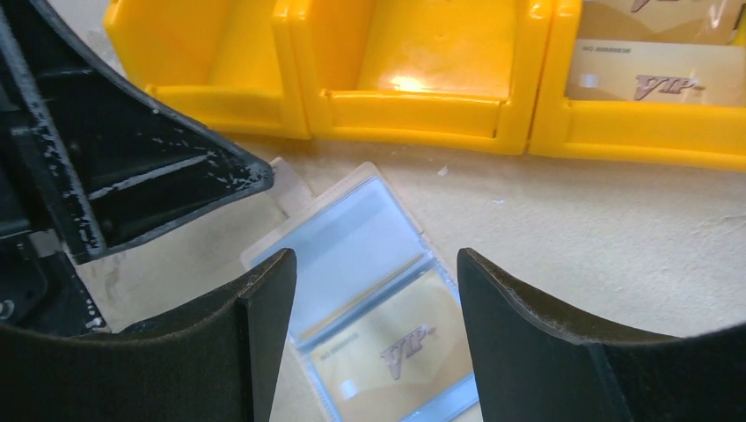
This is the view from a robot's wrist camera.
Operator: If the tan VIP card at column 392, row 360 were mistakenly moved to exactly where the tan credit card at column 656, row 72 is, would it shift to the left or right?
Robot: Right
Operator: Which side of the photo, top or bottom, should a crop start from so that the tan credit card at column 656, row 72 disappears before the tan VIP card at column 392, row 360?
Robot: Top
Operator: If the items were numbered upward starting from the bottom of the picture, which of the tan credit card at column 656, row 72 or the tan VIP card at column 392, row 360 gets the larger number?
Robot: The tan credit card
